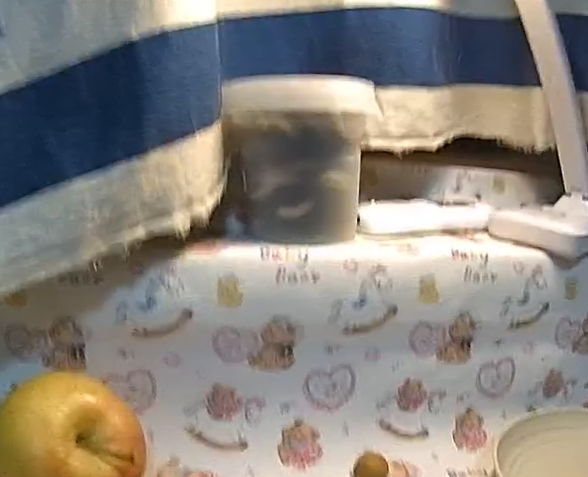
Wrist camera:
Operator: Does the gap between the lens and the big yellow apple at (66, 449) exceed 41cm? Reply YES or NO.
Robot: NO.
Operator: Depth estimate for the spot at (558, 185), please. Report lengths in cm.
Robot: I'd estimate 51.9cm.
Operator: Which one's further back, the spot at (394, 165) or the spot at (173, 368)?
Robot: The spot at (394, 165), it's more distant.
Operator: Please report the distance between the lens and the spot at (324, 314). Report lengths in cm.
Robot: It's about 34.4cm away.
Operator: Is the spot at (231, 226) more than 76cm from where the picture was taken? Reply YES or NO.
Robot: NO.
